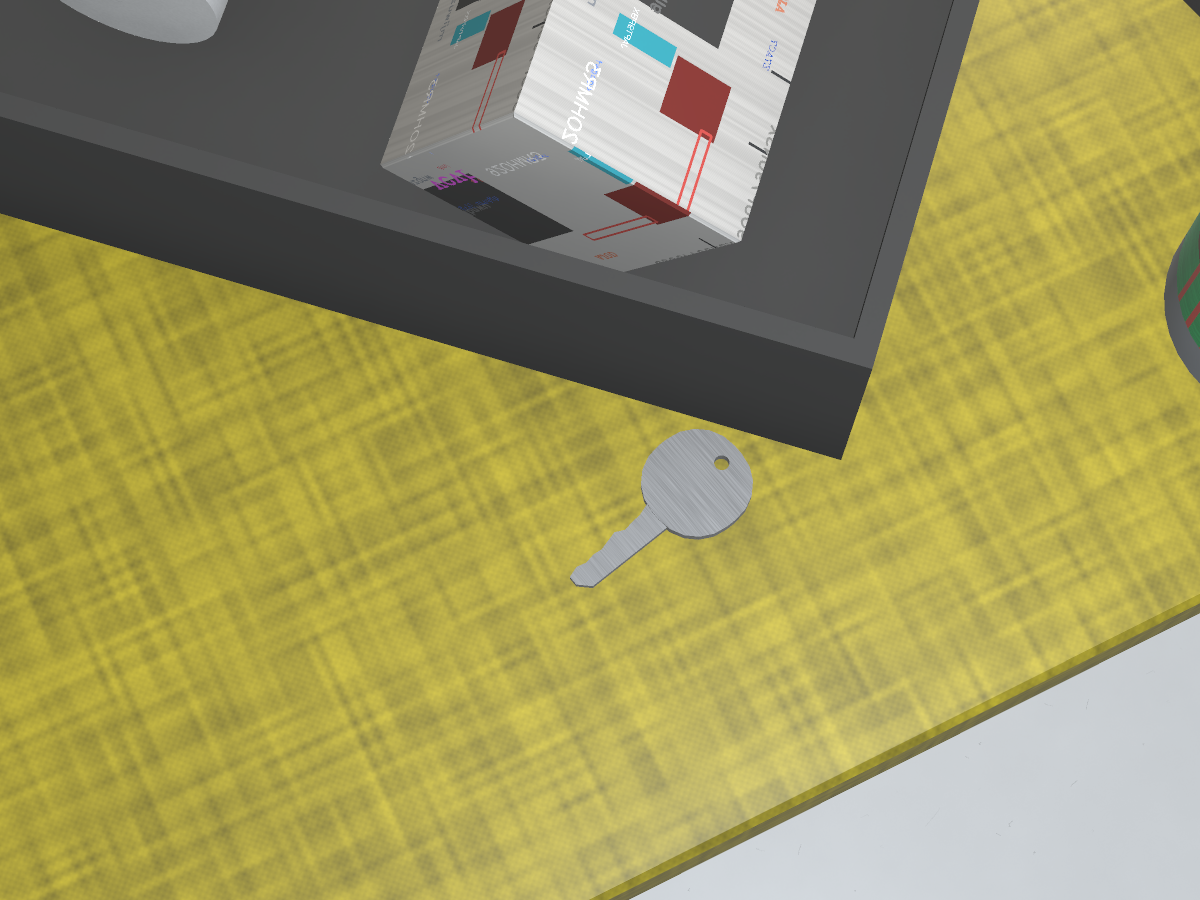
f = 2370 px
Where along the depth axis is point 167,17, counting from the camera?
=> The camera is separated from point 167,17 by 632mm.
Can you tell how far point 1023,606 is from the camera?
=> The scene depth at point 1023,606 is 608mm.
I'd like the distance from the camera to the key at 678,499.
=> The depth of the key at 678,499 is 613mm.
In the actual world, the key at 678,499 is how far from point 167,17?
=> Measured in 3D, the distance from the key at 678,499 to point 167,17 is 188mm.
